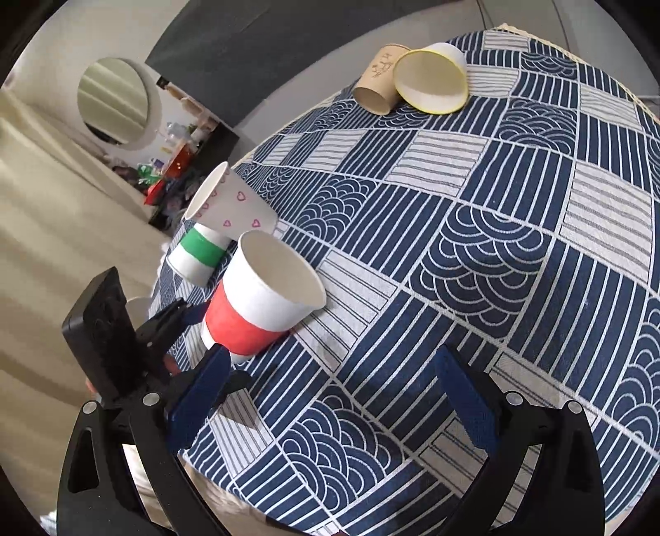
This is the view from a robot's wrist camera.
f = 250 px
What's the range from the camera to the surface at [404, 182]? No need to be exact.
It's roughly 19 cm from the lens.
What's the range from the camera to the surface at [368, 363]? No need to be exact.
It's roughly 15 cm from the lens.
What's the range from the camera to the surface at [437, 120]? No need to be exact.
It's roughly 20 cm from the lens.
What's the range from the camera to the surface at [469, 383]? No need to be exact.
It's roughly 8 cm from the lens.
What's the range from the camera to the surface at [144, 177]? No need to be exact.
It's roughly 112 cm from the lens.
